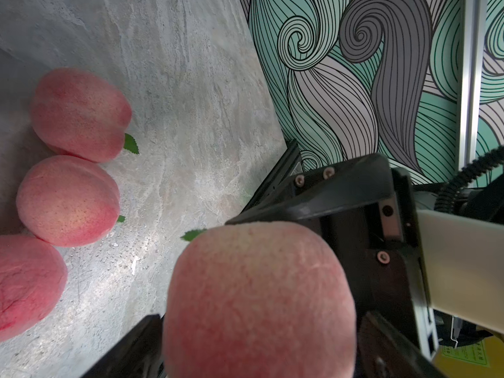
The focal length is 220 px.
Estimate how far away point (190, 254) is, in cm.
7.8
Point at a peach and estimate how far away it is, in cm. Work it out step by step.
Pixel: (260, 319)
Edge pixels: (166, 306), (354, 306)
Size in the image = 354 - 166 = 188 px
True size ≈ 6.3 cm
Depth = focal length · true size / size in the image = 220 · 6.3 / 188 = 7.4 cm
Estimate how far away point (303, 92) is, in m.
0.621
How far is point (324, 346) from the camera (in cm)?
6.8
